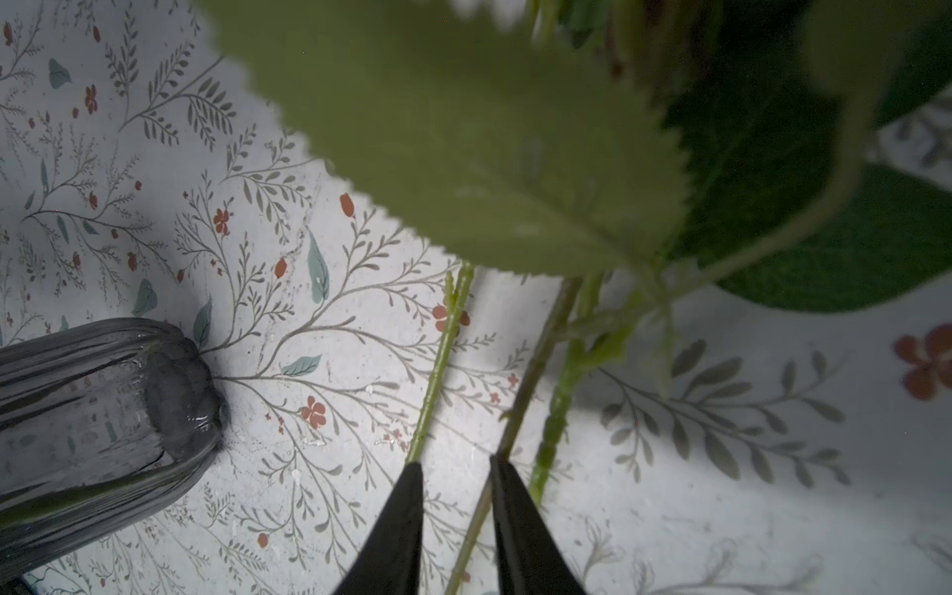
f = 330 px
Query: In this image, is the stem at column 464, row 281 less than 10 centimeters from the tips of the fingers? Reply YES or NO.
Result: YES
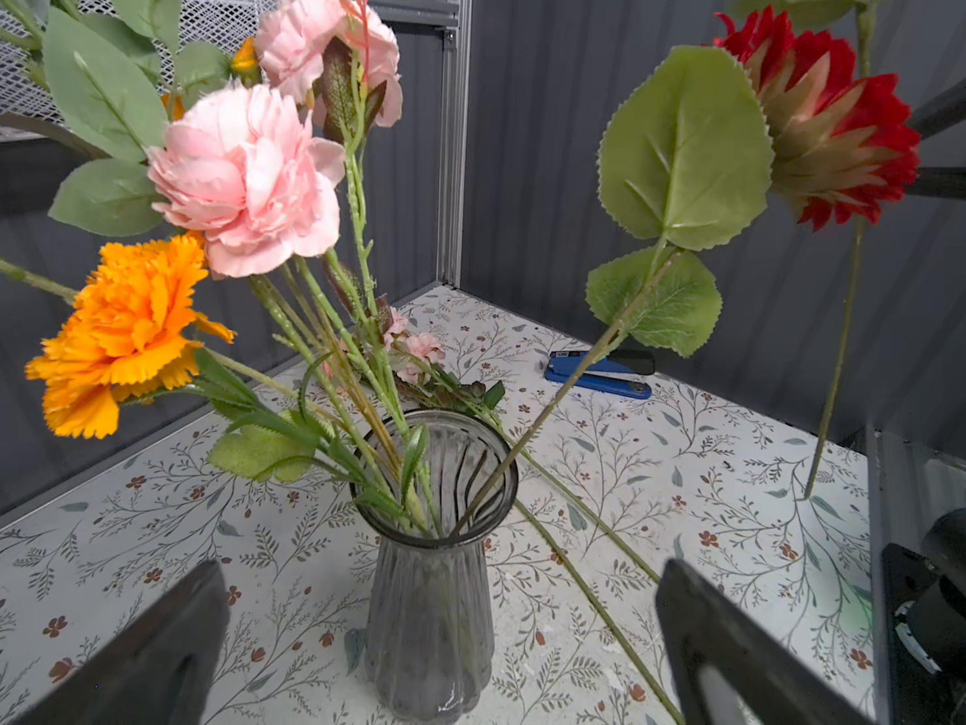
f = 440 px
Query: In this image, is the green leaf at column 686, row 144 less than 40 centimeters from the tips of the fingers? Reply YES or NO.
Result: YES
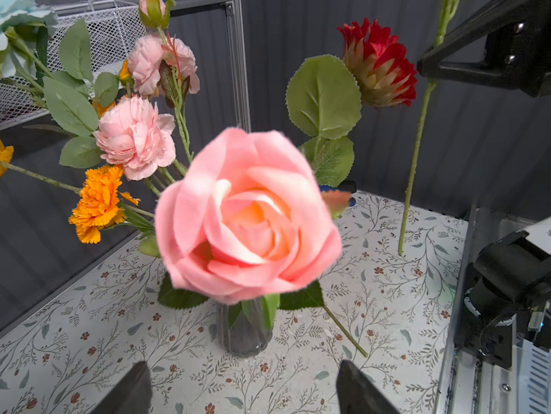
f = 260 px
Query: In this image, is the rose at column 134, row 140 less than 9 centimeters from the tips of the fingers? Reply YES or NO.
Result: NO
